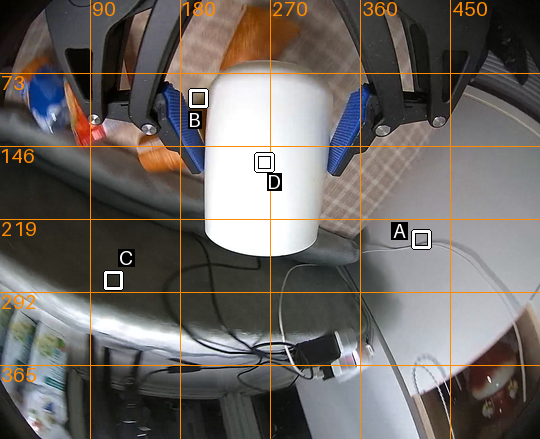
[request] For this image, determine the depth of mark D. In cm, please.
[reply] 8.6
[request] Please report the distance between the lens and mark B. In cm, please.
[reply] 21.2
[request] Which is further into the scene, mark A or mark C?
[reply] mark A
